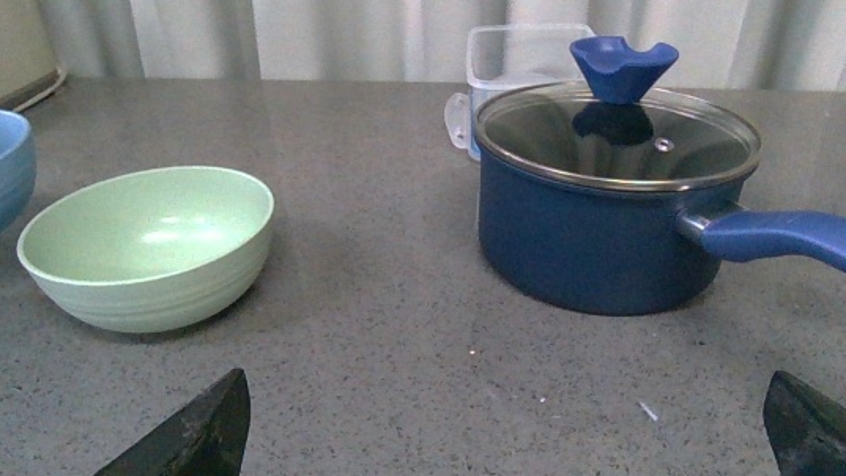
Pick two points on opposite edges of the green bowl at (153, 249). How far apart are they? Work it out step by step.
Real size ≈ 12.6 cm
Edge pixels: (18, 249), (268, 249)
Apparent size = 268 - 18 = 250 px
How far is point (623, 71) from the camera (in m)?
0.346
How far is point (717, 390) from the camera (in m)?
0.317
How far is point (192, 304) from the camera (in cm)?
32.3
